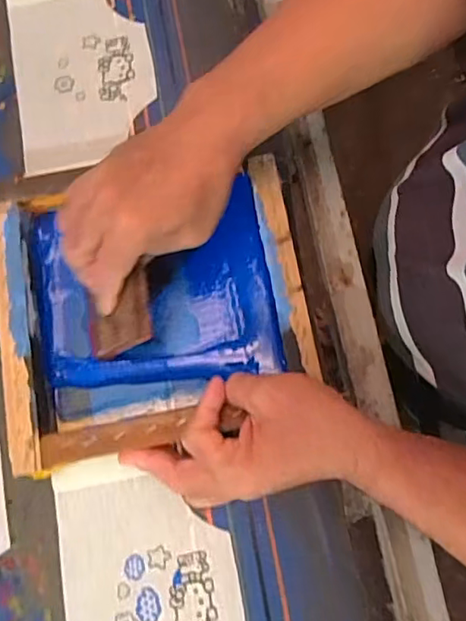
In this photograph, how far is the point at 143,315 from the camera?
424 millimetres

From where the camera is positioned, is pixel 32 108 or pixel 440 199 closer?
pixel 440 199

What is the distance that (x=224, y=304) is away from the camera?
1.637ft

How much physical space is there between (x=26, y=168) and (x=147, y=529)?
346 millimetres

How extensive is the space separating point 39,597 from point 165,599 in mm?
101

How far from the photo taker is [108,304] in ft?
1.418

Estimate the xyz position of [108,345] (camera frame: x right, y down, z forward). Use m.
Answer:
(-0.098, 0.027, 0.444)

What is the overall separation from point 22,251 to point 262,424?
0.824 ft

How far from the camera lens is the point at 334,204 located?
0.525 metres

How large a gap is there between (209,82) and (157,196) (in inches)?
3.69

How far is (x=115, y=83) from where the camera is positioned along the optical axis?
545 millimetres

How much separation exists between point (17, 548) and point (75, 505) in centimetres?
5.7

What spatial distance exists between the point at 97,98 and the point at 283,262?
0.258 meters

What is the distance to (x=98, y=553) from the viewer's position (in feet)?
1.533

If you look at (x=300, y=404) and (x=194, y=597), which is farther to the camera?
(x=194, y=597)

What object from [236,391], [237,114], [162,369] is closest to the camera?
[237,114]

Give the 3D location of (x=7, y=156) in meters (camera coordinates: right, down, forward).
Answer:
(-0.219, -0.150, 0.535)

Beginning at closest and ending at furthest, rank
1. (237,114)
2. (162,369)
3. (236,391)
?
(237,114), (236,391), (162,369)

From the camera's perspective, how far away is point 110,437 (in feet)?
1.452

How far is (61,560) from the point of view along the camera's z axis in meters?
0.468

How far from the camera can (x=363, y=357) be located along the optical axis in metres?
0.499

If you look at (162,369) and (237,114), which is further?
(162,369)

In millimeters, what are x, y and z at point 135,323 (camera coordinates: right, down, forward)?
(-74, 9, 427)
